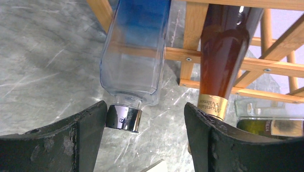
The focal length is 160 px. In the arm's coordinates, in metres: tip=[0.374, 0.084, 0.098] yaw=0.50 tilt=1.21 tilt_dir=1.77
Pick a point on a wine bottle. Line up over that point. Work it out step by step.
Wine bottle: at (224, 53)
Spot straight below the gripper: (145, 105)
Offset right in the picture ≈ 0.060 m
Offset up in the picture ≈ 0.052 m
Picture right, in the arm's axes = (cos(yaw), sin(yaw)) = (cos(0.50), sin(0.50)) = (0.878, 0.479)
Picture up, in the arm's axes = (-sin(yaw), cos(yaw)) = (-0.479, 0.878)
Move = offset right × picture right + offset up × picture up = 0.060 × (0.878, 0.479) + 0.052 × (-0.479, 0.878) = (0.028, 0.074) m
New position = tip + move = (0.374, 0.084) + (0.028, 0.074) = (0.402, 0.158) m
Distance to move = √(0.028² + 0.074²) = 0.079 m
Lined up before moving (within 0.02 m)? 0.079 ≥ 0.02, so no
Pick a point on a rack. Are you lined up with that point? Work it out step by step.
Rack: at (175, 53)
Spot straight below the gripper: (145, 105)
Offset right in the picture ≈ 0.057 m
Offset up in the picture ≈ 0.074 m
Picture right, in the arm's axes = (cos(yaw), sin(yaw)) = (cos(0.50), sin(0.50)) = (0.878, 0.479)
Picture up, in the arm's axes = (-sin(yaw), cos(yaw)) = (-0.479, 0.878)
Move = offset right × picture right + offset up × picture up = 0.057 × (0.878, 0.479) + 0.074 × (-0.479, 0.878) = (0.015, 0.092) m
New position = tip + move = (0.374, 0.084) + (0.015, 0.092) = (0.389, 0.176) m
Distance to move = √(0.015² + 0.092²) = 0.093 m
Lined up (within 0.02 m)? 0.093 ≥ 0.02, so no
